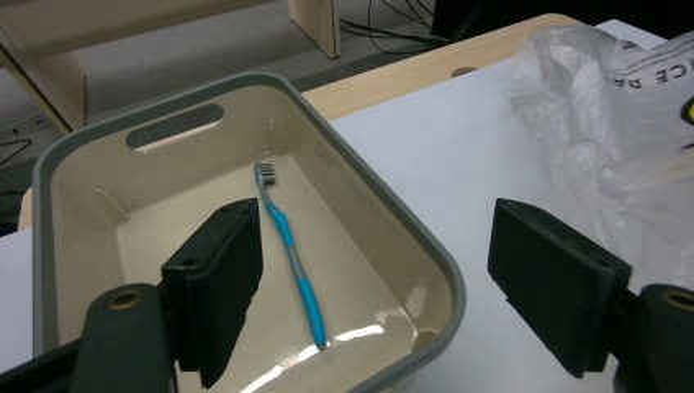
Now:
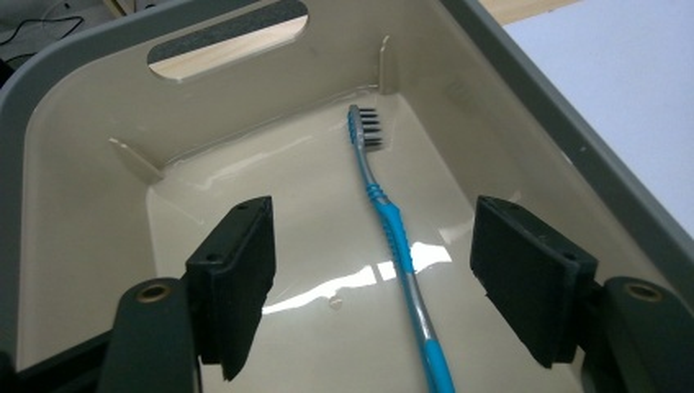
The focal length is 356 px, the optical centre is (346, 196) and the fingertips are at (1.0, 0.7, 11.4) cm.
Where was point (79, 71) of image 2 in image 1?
[84, 147]
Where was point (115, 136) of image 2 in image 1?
[100, 188]
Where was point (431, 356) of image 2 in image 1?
[302, 285]
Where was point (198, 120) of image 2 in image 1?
[156, 178]
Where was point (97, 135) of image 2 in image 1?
[89, 187]
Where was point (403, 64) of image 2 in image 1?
[286, 137]
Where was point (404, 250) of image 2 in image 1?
[288, 236]
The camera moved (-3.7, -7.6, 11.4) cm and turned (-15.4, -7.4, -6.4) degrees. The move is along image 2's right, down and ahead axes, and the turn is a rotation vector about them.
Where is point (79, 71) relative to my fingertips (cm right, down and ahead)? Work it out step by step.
Match in image 1: (84, 147)
Lens distortion: small
Without the rotation = (84, 147) rotated by (15.4, 7.4, 6.4) degrees = (143, 24)
Disparity in x = 143 - 79 = 64 px
Pixels from centre = 143 - 346 = -203 px
Depth = (focal length × move right - pixels from centre × move ahead) / disparity = (356 × (-3.7) - (-203) × 11.4) / 64 = (-1317.2 - (-2314.2)) / 64 = 997 / 64 = 15.6 cm
Right of the camera ≈ -11.9 cm
Down from the camera ≈ -5.5 cm
Offset = (right, down, depth) - fingertips = (-11.9, -5.5, 15.6) - (1.0, 0.7, 11.4) = (-12.9, -6.2, 4.2) cm
Would closing now pinch that exact spot? no
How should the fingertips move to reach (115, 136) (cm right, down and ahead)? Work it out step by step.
Match in image 1: (100, 188)
Lens distortion: small
Without the rotation = (100, 188) rotated by (15.4, 7.4, 6.4) degrees = (160, 69)
Disparity in y = 69 - 136 = -67 px
Pixels from centre = 69 - 196 = -127 px
Depth = (focal length × move down - pixels from centre × move ahead) / disparity = (356 × (-7.6) - (-127) × 11.4) / (-67) = (-2705.6 - (-1447.8)) / (-67) = -1257.8 / (-67) = 18.8 cm
Right of the camera = (x - centre x) × depth / focal length = (115 - 346) × 18.8 / 356 = -12.2 cm
Down from the camera = (y - centre y) × depth / focal length = (136 - 196) × 18.8 / 356 = -3.2 cm
Offset = (right, down, depth) - fingertips = (-12.2, -3.2, 18.8) - (1.0, 0.7, 11.4) = (-13.2, -3.9, 7.4) cm
Would closing now pinch that exact spot? no
